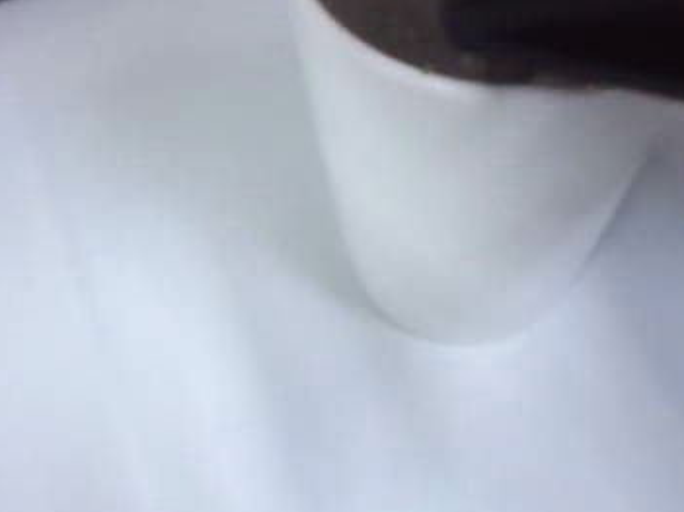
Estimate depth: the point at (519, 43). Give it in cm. 13.2 centimeters
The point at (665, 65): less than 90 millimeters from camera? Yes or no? no
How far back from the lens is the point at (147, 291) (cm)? 26.8 centimeters
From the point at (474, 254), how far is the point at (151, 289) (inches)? 4.5 inches
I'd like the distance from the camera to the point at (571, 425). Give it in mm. 240 millimeters
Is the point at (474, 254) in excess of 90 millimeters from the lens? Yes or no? yes
